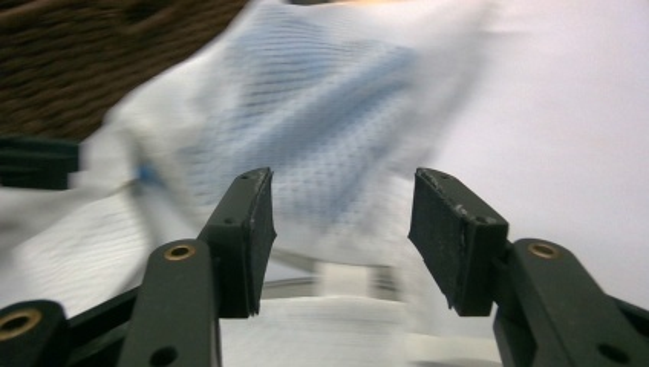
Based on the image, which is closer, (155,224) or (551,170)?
(551,170)

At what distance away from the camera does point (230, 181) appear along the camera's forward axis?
239mm

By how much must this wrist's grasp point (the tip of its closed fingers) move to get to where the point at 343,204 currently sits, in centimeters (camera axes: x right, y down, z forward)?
(0.3, 0.6, 8.9)

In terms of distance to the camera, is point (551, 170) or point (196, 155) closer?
point (551, 170)

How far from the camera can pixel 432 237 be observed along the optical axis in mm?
93

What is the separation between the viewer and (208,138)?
28.9 centimetres

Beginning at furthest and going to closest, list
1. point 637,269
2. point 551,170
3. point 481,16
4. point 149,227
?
point 481,16, point 149,227, point 551,170, point 637,269

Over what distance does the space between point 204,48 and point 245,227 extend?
0.442 m

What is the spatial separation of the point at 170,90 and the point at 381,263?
328mm

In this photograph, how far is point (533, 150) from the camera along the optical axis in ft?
0.652

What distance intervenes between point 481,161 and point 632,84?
0.120 m

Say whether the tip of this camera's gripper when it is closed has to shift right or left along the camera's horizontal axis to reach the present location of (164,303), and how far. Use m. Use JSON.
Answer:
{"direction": "left", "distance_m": 0.035}

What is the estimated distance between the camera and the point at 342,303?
15.7 centimetres

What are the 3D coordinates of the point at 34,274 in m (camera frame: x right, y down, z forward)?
(-0.193, 0.061, 0.221)

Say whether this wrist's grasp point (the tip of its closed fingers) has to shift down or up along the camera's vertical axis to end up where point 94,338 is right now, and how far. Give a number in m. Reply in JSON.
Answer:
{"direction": "down", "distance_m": 0.022}

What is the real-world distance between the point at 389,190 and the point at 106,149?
0.922 ft

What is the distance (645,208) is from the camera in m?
0.158

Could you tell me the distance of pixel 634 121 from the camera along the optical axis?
19.6cm

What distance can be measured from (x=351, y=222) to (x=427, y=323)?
0.223 feet

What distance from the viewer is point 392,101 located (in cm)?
26.3

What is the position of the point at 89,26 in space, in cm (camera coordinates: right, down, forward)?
(-22.8, -15.2, 32.1)

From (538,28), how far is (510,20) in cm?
3.0

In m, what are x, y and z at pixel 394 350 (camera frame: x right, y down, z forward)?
(0.029, 0.070, 0.137)

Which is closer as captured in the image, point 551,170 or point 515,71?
point 551,170

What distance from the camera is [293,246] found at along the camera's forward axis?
0.188 metres

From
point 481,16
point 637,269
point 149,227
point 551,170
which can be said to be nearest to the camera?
point 637,269

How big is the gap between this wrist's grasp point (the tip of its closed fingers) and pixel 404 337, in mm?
70
